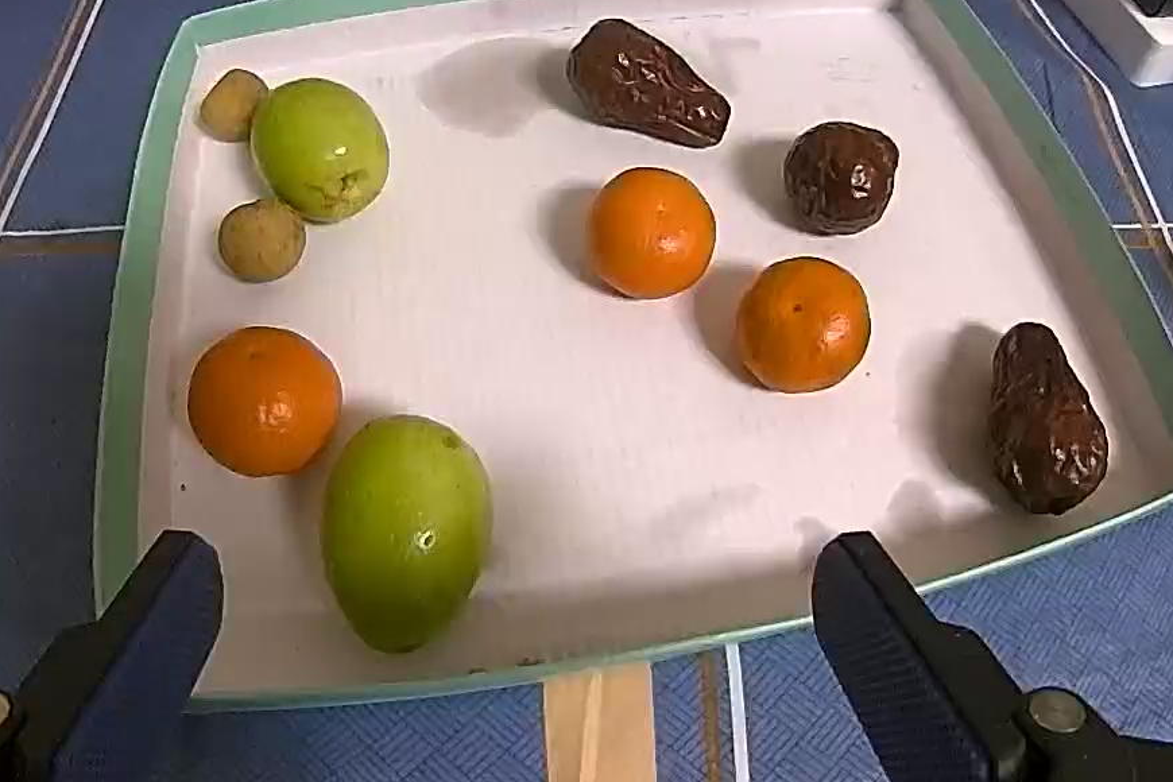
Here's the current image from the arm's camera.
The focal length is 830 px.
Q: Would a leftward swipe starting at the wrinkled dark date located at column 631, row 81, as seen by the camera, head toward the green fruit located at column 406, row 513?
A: Yes
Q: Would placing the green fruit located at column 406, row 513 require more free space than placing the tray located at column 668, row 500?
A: No
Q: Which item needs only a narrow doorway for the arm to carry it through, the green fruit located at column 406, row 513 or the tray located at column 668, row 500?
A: The green fruit
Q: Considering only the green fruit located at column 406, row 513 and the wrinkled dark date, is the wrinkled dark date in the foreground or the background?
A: The background
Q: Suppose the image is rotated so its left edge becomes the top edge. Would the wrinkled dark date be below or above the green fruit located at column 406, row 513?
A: Below
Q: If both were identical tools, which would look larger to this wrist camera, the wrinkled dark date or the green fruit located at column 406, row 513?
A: The green fruit
